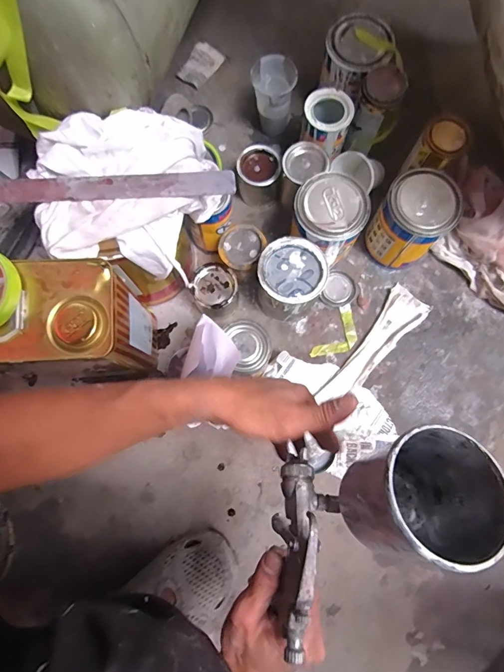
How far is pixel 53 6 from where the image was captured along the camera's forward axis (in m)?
0.331

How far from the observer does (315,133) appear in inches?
23.10

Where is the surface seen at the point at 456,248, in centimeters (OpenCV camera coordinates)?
(35.0, -15.0, 65.0)

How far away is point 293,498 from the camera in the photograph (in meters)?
0.325

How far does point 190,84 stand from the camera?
741 millimetres

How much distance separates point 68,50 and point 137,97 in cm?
8.4

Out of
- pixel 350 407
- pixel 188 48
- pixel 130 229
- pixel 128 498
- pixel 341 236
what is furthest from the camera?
pixel 188 48

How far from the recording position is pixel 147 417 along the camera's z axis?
1.027 ft

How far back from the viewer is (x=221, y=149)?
71.7 centimetres

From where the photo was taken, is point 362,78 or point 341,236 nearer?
point 341,236

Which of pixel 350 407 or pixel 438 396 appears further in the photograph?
pixel 438 396

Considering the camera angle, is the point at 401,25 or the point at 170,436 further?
the point at 401,25

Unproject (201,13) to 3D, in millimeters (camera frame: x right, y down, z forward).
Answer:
(-103, -659, 776)

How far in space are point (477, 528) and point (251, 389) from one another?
18.3cm

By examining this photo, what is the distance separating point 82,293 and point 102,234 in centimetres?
8.1

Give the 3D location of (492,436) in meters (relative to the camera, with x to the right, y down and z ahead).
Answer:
(0.384, 0.160, 0.606)

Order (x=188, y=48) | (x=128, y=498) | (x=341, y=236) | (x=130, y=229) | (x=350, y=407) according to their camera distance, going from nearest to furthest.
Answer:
(x=350, y=407), (x=130, y=229), (x=341, y=236), (x=128, y=498), (x=188, y=48)

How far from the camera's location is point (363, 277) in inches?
26.02

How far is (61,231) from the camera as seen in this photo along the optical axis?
0.447 meters

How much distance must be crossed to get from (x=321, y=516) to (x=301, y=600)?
0.326m

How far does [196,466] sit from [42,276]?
0.360 meters

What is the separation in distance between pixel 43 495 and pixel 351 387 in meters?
0.514

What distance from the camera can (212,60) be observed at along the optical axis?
0.754 m
